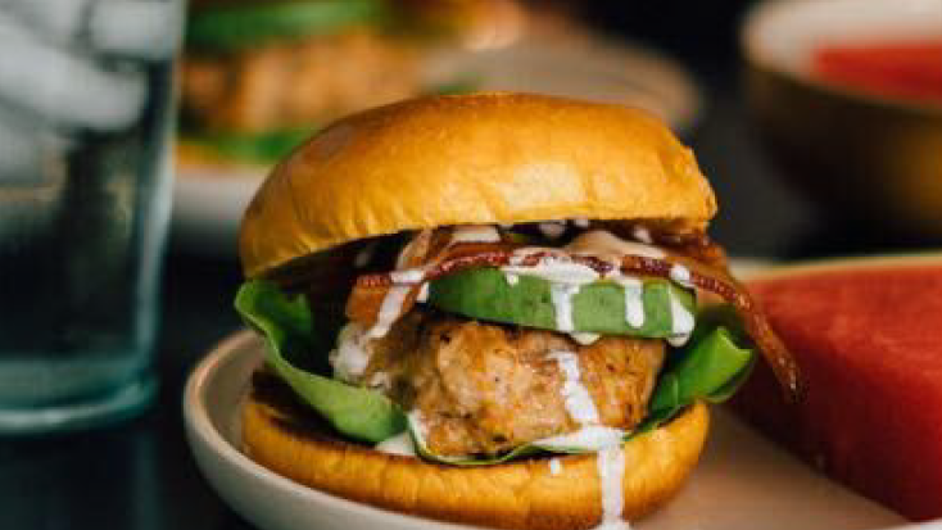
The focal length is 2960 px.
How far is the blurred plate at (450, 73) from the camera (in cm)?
102.8
